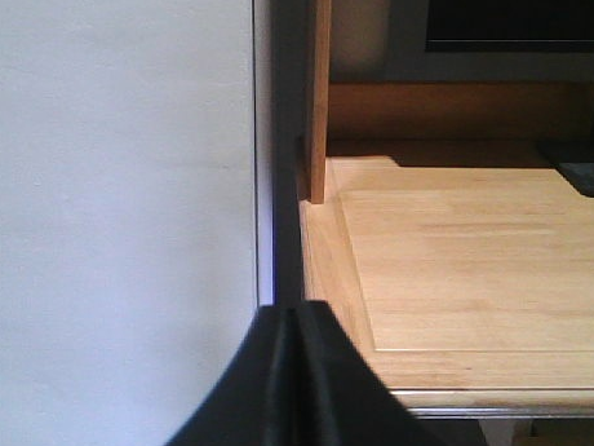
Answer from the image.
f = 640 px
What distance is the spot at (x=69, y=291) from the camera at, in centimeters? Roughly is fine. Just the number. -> 75
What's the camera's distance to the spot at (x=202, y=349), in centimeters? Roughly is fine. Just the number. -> 79
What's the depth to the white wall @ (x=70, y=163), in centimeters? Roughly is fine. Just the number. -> 68
